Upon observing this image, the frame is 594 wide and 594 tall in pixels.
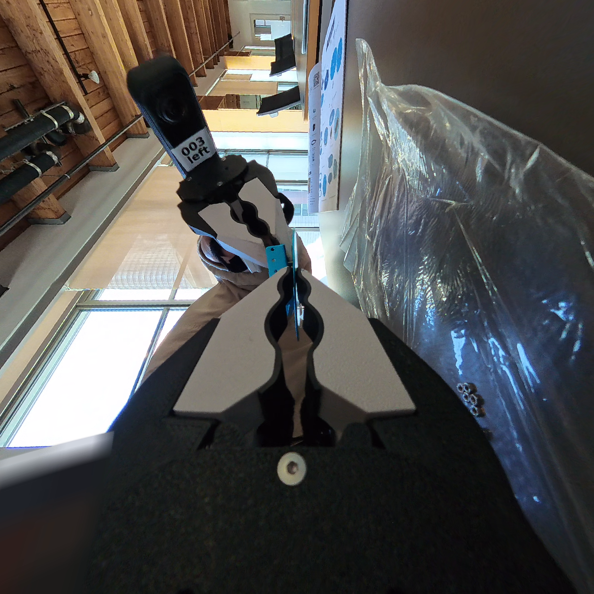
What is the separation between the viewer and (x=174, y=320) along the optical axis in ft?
7.68

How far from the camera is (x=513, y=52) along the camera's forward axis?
8.3cm

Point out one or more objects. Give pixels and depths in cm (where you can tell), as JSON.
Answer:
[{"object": "disc", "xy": [295, 292]}, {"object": "bracket", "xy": [275, 255], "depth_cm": 16.9}, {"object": "printed sheet", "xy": [328, 128]}, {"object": "large crumpled clear plastic bag", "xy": [466, 257]}]

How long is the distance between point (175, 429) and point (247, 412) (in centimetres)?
1.8

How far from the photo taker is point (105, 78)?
357.2cm

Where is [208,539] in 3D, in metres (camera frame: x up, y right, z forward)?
(-0.040, -0.015, 0.041)

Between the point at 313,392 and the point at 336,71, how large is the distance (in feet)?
1.52

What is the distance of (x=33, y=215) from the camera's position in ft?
8.38

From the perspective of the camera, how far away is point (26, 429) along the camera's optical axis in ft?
5.70

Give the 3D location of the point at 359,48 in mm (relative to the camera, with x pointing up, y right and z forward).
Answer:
(190, 48, 190)

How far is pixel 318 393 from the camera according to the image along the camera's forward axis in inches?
2.76

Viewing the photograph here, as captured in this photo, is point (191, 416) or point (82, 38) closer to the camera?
point (191, 416)

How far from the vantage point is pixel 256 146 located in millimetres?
4485

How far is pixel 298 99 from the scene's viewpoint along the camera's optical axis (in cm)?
134.0

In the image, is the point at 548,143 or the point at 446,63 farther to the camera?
the point at 446,63

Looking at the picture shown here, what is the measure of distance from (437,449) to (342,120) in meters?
0.40

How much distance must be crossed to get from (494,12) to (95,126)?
4353 millimetres

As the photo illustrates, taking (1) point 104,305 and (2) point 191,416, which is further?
(1) point 104,305
